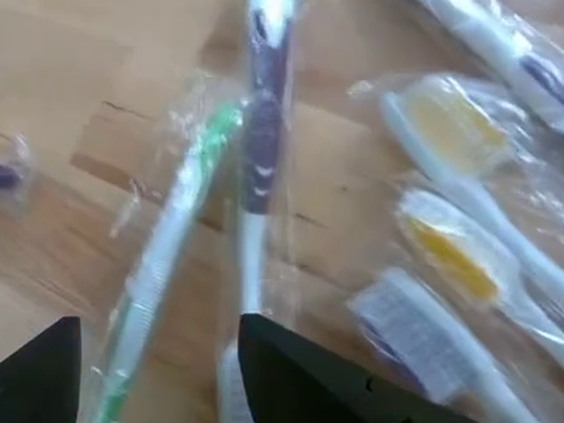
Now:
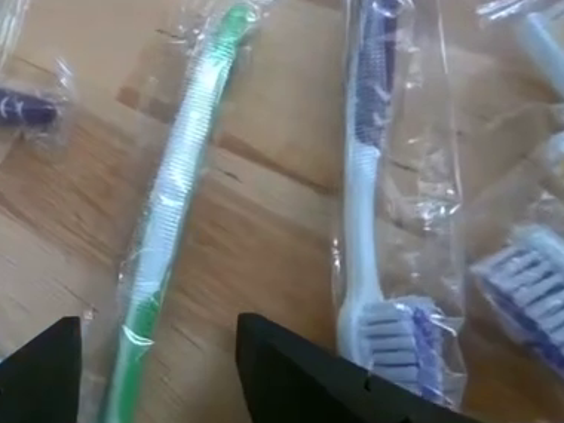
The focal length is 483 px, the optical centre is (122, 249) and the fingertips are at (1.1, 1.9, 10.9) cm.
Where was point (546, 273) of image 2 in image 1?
[398, 307]
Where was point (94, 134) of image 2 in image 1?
[51, 194]
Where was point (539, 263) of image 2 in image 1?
[393, 298]
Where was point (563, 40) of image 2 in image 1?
[411, 118]
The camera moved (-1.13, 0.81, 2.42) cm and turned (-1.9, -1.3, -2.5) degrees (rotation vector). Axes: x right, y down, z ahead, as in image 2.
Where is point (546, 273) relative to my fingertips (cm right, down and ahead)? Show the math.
Same point in image 1: (398, 307)
Lens distortion: small
With the camera's turn undone = (398, 307) rotated by (1.9, 1.3, 2.5) degrees = (409, 304)
Disparity in x = 409 - 546 = -137 px
Pixels from centre = 409 - 122 = 287 px
Depth = (focal length * move right - pixels from centre * move ahead) / disparity = (483 * (-1.13) - 287 * 2.42) / (-137) = (-545.79 - 694.54) / (-137) = -1240.33 / (-137) = 9.1 cm
Right of the camera ~ 8.1 cm
Down from the camera ~ 0.5 cm
From the fingertips = (right, down, depth) - fingertips = (8.1, 0.5, 9.1) - (1.1, 1.9, 10.9) = (7.0, -1.4, -1.8) cm
Is that point where the fingertips would close? no
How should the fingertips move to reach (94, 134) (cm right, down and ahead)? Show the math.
Same point in image 1: (51, 194)
Lens distortion: small
With the camera's turn undone = (51, 194) rotated by (1.9, 1.3, 2.5) degrees = (65, 175)
Disparity in y = 175 - 134 = 41 px
Pixels from centre = 175 - 249 = -74 px
Depth = (focal length * move down - pixels from centre * move ahead) / disparity = (483 * 0.81 - (-74) * 2.42) / 41 = (391.23 - (-179.08)) / 41 = 570.31 / 41 = 13.9 cm
Right of the camera = (x - centre x) * depth / focal length = (94 - 122) * 13.9 / 483 = -0.8 cm
Down from the camera = (y - centre y) * depth / focal length = (134 - 249) * 13.9 / 483 = -3.3 cm
From the fingertips = (right, down, depth) - fingertips = (-0.8, -3.3, 13.9) - (1.1, 1.9, 10.9) = (-1.9, -5.2, 3.0) cm
Is that point where the fingertips would close? no
